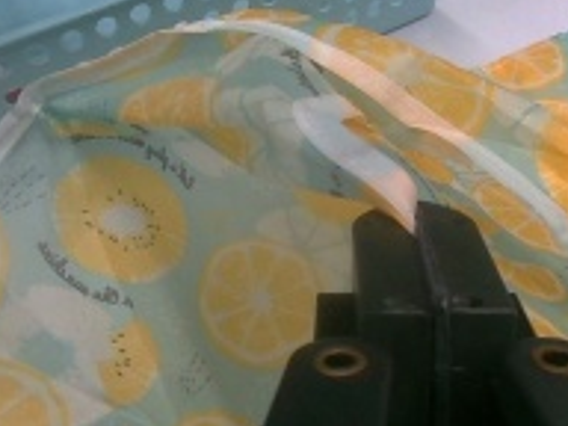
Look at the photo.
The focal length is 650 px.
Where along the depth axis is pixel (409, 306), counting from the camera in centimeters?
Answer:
Pixel (409, 306) has a depth from the camera of 8.0 cm.
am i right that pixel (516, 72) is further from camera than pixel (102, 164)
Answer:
Yes.
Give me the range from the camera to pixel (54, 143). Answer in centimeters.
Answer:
In camera coordinates, pixel (54, 143) has a depth of 17.6 cm.
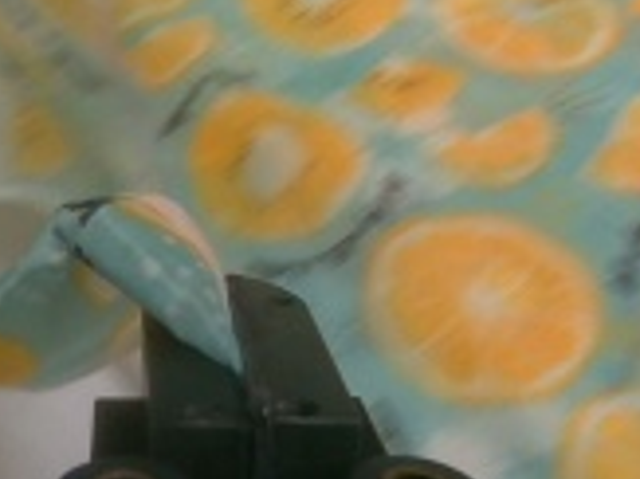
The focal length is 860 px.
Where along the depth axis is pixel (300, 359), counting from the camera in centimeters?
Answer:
Pixel (300, 359) has a depth from the camera of 9.3 cm.
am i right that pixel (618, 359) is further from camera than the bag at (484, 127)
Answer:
No.
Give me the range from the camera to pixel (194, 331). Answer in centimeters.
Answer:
In camera coordinates, pixel (194, 331) has a depth of 9.6 cm.
